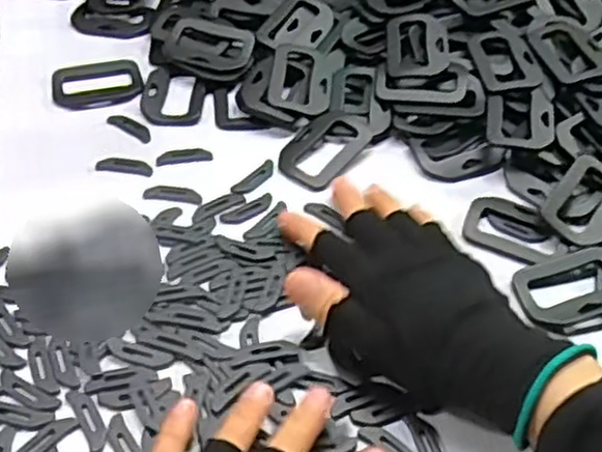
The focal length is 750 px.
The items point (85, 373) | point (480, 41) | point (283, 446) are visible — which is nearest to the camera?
point (283, 446)

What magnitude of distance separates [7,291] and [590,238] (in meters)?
0.329

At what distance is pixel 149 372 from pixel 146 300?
1.79 inches

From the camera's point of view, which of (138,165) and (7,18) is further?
(7,18)

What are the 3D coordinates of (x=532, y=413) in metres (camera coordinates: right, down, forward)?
(0.099, 0.080, 0.319)

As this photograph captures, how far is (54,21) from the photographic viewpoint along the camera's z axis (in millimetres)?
581

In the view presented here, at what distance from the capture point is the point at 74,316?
1.296 ft

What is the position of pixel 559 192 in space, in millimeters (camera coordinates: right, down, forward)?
(157, -20, 455)

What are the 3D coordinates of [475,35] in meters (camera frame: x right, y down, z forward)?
(0.125, -0.137, 0.539)

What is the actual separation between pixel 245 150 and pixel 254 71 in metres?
0.067

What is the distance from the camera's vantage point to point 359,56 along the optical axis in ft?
1.778

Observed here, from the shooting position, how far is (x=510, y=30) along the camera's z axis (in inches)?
21.16

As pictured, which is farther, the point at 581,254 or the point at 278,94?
the point at 278,94

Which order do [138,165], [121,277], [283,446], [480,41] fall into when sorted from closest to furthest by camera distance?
[283,446] → [121,277] → [138,165] → [480,41]

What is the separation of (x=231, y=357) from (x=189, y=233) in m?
0.090

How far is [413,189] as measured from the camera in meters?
0.462

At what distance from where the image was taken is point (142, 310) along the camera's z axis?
39.7cm

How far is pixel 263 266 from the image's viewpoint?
1.370 ft

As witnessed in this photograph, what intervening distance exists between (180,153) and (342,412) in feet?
0.683

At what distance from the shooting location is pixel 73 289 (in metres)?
0.408

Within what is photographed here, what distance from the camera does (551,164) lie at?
1.528 ft

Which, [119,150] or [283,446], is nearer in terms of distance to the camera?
[283,446]

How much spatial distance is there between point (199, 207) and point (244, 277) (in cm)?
6.3
